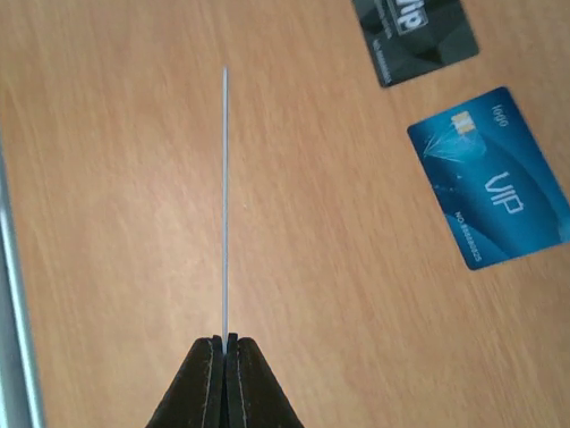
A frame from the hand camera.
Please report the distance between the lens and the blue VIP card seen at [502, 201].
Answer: ~22.9 cm
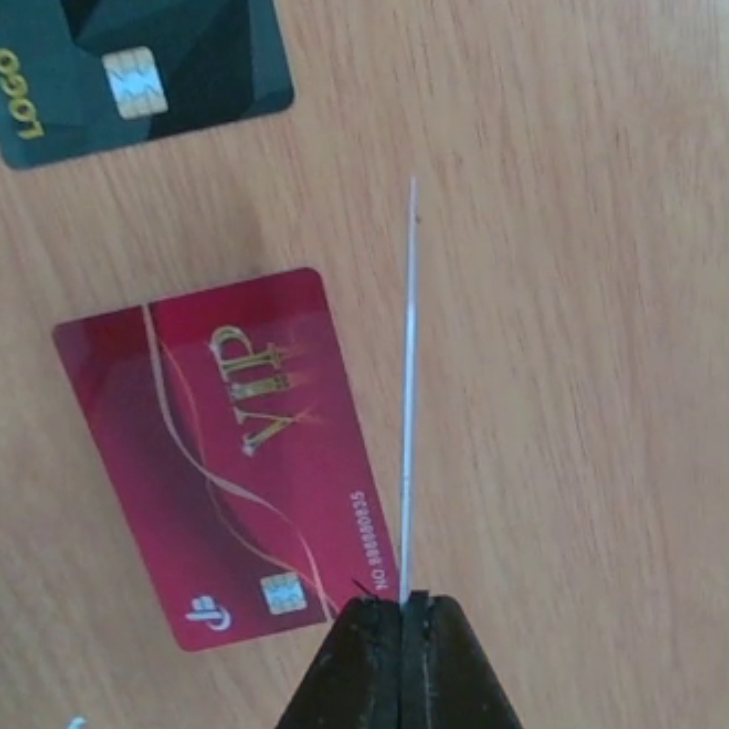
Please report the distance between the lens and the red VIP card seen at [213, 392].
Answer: ~17.6 cm
